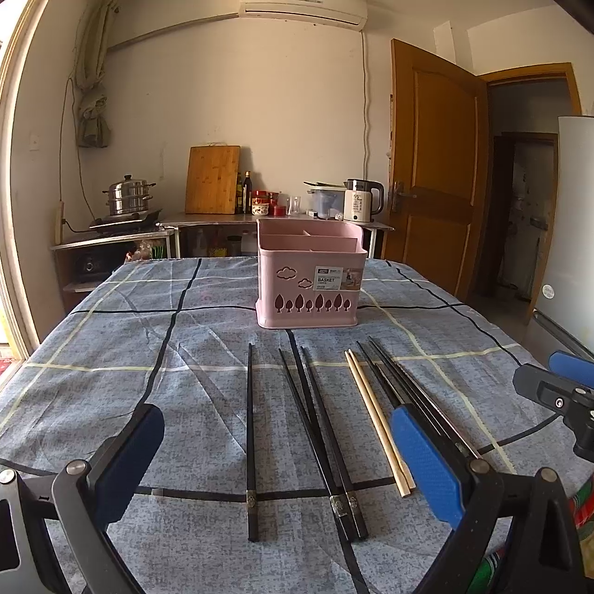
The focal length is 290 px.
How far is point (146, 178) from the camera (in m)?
1.512
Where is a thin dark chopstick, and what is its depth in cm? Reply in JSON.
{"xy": [345, 478], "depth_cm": 18.8}
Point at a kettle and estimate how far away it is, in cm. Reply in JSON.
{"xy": [358, 197], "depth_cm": 130.3}
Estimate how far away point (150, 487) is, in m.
0.168
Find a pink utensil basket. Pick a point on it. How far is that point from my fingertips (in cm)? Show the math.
Where the fingertips would meet: at (278, 399), depth ~ 13.1 cm
Pink utensil basket: at (311, 262), depth ~ 36.5 cm
Forward = object depth - fingertip depth = 36.5 - 13.1 = 23.4 cm
Right of the fingertips ~ 4.3 cm
Down from the fingertips ~ -11.5 cm
Straight-line distance = sqrt(forward**2 + right**2 + down**2) = sqrt(23.4**2 + 4.3**2 + (-11.5)**2) = 26.4 cm
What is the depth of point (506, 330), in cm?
202.7
